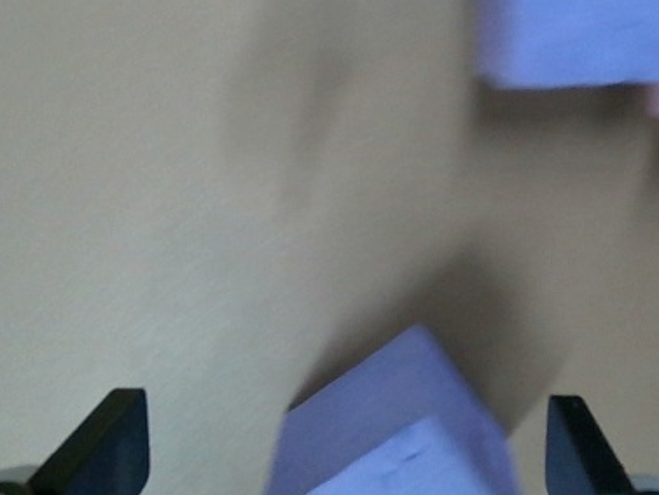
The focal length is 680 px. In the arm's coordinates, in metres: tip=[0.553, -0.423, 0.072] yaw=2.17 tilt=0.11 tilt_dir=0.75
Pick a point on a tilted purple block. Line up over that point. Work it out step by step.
Tilted purple block: at (394, 473)
Where the gripper would land: (359, 305)
Error right in the picture ≈ 0.011 m
Error up in the picture ≈ -0.026 m
Picture right, in the arm's axes = (cos(yaw), sin(yaw)) = (cos(2.17), sin(2.17)) = (-0.564, 0.826)
Picture up, in the arm's axes = (-sin(yaw), cos(yaw)) = (-0.826, -0.564)
Move = error right · picture right + error up · picture up = 0.011 · (-0.564, 0.826) + (-0.026) · (-0.826, -0.564) = (0.015, 0.024) m
Goal = tip + move = (0.553, -0.423) + (0.015, 0.024) = (0.568, -0.399) m
Distance to move = √(0.015² + 0.024²) = 0.028 m
Lined up before the move (within 0.02 m)? 0.028 ≥ 0.02, so no
